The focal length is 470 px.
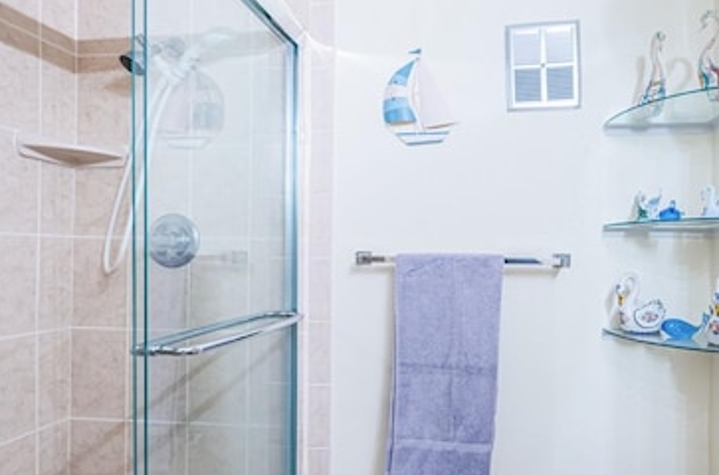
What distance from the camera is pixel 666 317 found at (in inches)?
44.9

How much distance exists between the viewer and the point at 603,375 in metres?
1.21

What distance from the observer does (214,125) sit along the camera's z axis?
3.72 ft

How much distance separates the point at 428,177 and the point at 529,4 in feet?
1.93

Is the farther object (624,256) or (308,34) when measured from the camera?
(308,34)

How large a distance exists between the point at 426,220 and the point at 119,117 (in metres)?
1.05

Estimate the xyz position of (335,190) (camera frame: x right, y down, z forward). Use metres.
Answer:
(-0.05, -0.14, 1.47)

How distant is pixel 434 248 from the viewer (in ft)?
4.49

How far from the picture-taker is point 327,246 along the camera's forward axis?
147 cm

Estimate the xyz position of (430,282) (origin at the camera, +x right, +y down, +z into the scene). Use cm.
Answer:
(22, 13, 132)

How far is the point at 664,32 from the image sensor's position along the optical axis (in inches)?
47.1

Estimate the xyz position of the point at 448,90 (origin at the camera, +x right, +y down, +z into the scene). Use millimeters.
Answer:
(283, -438, 1376)

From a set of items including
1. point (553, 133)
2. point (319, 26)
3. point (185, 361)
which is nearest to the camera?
point (185, 361)

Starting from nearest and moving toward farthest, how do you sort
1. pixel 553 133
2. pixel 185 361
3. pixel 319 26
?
pixel 185 361, pixel 553 133, pixel 319 26

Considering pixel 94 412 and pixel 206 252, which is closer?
pixel 206 252

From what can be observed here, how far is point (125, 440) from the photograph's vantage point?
1646 mm

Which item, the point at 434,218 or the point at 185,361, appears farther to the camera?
the point at 434,218

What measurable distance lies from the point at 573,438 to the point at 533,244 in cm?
58

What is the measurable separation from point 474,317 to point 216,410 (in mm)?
678

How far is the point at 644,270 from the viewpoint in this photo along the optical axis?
1.18 meters

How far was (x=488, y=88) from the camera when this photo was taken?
1347 mm

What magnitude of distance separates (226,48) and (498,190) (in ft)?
2.56

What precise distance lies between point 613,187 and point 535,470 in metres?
0.86
